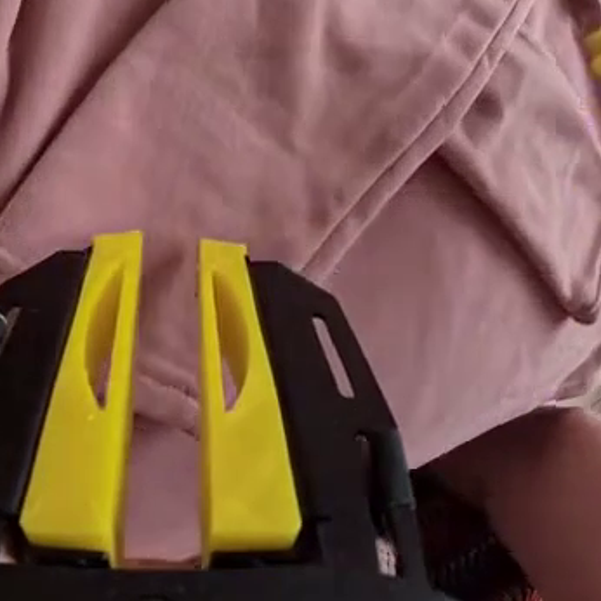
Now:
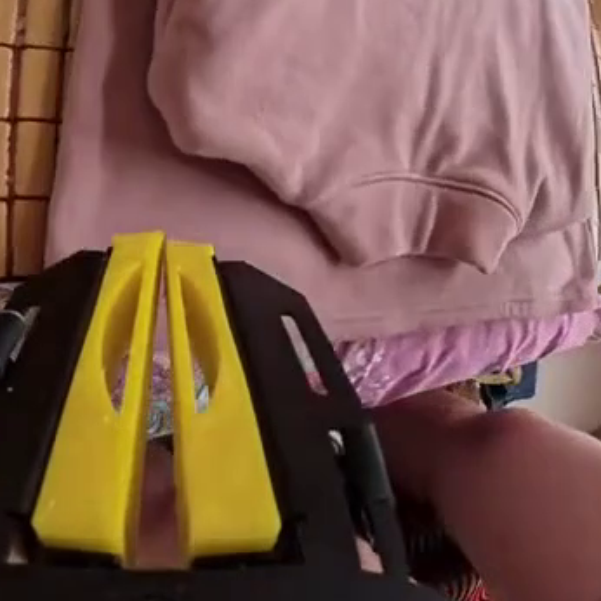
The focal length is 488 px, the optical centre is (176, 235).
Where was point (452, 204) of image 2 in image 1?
moved
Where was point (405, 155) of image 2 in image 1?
moved
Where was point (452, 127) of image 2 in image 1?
moved
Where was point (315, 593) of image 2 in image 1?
on the gripper
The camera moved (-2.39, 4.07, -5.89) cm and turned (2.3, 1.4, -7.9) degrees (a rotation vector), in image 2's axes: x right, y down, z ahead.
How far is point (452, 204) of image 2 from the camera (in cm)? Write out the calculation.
In image 1: it moved, so can't triangulate
Depth by eye: about 27.2 cm
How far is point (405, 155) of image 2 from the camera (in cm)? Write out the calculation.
In image 1: it moved, so can't triangulate
Depth by eye: about 25.9 cm
